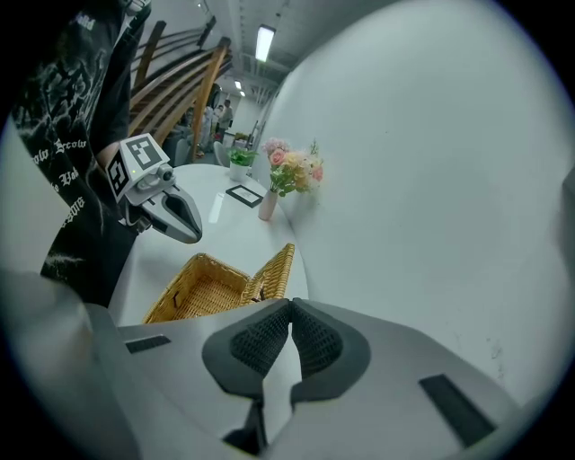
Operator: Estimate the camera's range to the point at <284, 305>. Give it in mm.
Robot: 99 mm.
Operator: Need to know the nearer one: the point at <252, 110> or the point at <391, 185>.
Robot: The point at <391, 185>.
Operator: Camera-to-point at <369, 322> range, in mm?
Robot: 65 mm.
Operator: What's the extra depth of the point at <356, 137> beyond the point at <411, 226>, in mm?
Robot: 131 mm.
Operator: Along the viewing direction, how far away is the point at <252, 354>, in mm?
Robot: 63 mm.
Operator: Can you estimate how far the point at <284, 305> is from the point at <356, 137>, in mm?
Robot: 452 mm.
